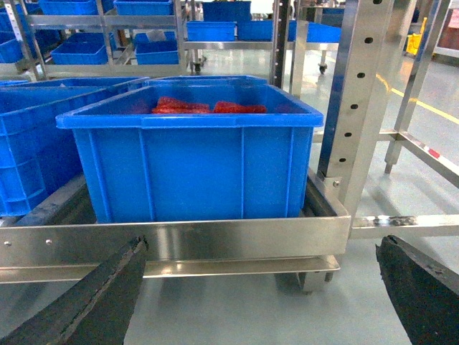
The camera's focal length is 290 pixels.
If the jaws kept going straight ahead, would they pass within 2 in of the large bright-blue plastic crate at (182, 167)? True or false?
false

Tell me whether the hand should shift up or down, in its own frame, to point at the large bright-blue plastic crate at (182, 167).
down

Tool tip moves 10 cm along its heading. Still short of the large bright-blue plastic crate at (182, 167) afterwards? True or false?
true

